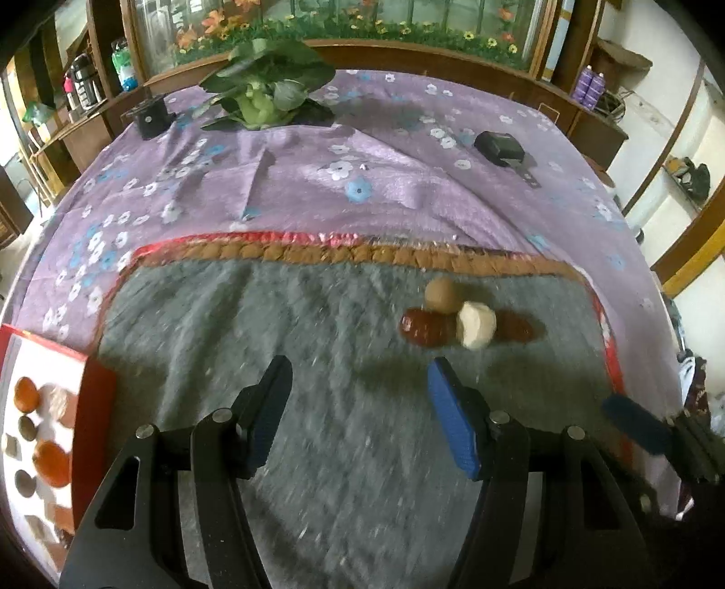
> How far back from the lens is the spot at 451,436?
8.5 cm
> How far from the camera would you say the spot at 480,359 is?
15.1 cm
> How far do you reckon the spot at 275,191 is from the spot at 463,449?
22.1 cm
> Which is closer to the camera if you compare the spot at 316,522 and the spot at 463,449?
the spot at 463,449
